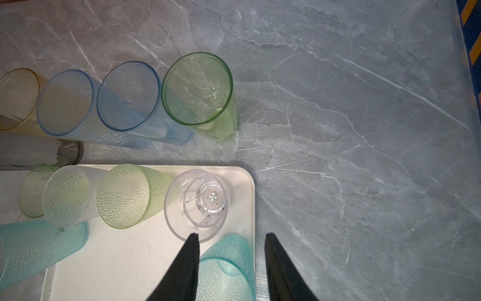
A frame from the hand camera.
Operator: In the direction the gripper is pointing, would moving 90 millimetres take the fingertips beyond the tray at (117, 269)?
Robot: no
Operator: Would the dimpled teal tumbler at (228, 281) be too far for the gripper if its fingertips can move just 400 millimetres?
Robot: no
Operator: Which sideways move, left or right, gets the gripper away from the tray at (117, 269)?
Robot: right
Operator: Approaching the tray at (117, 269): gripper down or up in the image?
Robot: down
